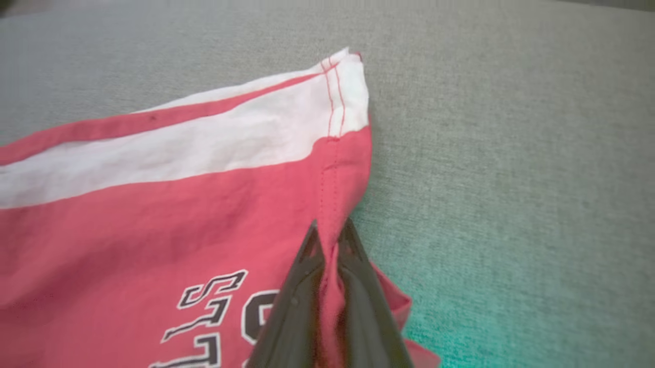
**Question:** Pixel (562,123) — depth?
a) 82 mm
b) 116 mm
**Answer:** b

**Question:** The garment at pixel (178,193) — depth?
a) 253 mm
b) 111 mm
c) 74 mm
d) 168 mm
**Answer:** b

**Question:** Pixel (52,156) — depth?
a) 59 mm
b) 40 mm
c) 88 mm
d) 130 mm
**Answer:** d

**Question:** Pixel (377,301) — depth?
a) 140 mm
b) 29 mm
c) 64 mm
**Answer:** c

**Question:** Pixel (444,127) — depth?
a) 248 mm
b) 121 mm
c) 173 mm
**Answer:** b

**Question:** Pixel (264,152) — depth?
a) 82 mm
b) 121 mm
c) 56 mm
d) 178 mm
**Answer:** b

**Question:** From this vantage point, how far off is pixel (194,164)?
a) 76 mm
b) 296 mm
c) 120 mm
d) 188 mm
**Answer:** c

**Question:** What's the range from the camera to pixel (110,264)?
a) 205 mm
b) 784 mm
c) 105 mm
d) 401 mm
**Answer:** c

